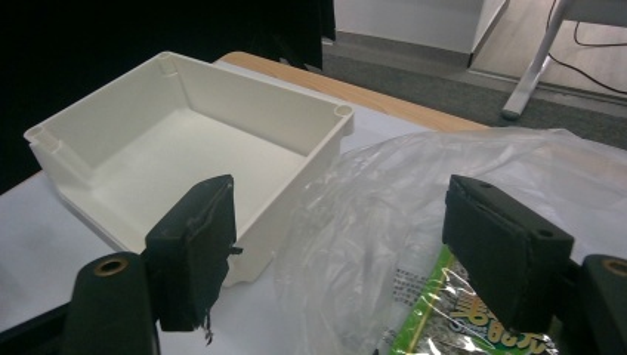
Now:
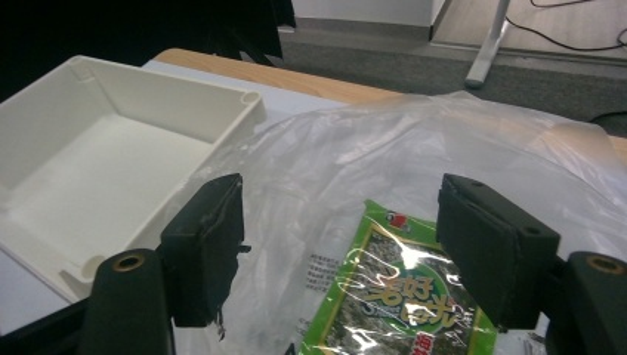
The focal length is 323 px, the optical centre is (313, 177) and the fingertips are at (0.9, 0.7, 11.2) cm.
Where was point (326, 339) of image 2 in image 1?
[415, 348]
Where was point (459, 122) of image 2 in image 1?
[561, 158]
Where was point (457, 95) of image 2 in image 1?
[557, 132]
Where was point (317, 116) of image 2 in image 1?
[427, 137]
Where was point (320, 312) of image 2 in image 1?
[407, 323]
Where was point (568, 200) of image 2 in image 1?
out of view
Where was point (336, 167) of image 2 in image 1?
[441, 187]
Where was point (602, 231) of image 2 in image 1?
out of view
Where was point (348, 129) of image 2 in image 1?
[457, 153]
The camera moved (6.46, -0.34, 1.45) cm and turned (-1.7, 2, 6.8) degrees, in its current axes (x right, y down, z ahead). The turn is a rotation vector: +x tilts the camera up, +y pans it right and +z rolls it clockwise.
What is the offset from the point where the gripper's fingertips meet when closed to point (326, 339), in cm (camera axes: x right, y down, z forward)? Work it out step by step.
Match in image 1: (415, 348)
Lens distortion: small
Corrected for the turn = (415, 348) rotated by (1.7, -2, -6.8) degrees = (420, 322)
Parallax in x = 420 − 326 = 94 px
Pixels from centre = 420 − 313 = 107 px
Depth = (focal length × move right − pixels from centre × move ahead) / parallax = (323 × 6.46 − 107 × 1.45) / 94 = (2086.58 − 155.15) / 94 = 1931.43 / 94 = 20.5 cm
Right of the camera = (x − centre x) × depth / focal length = (326 − 313) × 20.5 / 323 = 0.8 cm
Down from the camera = (y − centre y) × depth / focal length = (339 − 177) × 20.5 / 323 = 10.3 cm
From the fingertips = (right, down, depth) − fingertips = (0.8, 10.3, 20.5) − (0.9, 0.7, 11.2) = (-0.1, 9.6, 9.3) cm
Between the fingers? no
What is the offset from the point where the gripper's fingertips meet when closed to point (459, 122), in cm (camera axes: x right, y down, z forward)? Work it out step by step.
Match in image 1: (561, 158)
Lens distortion: small
Corrected for the turn = (561, 158) rotated by (1.7, -2, -6.8) degrees = (540, 121)
Parallax in x = 540 − 459 = 81 px
Pixels from centre = 540 − 313 = 227 px
Depth = (focal length × move right − pixels from centre × move ahead) / parallax = (323 × 6.46 − 227 × 1.45) / 81 = (2086.58 − 329.15) / 81 = 1757.43 / 81 = 21.7 cm
Right of the camera = (x − centre x) × depth / focal length = (459 − 313) × 21.7 / 323 = 9.8 cm
Down from the camera = (y − centre y) × depth / focal length = (122 − 177) × 21.7 / 323 = -3.7 cm
From the fingertips = (right, down, depth) − fingertips = (9.8, -3.7, 21.7) − (0.9, 0.7, 11.2) = (8.9, -4.4, 10.5) cm
Between the fingers? no
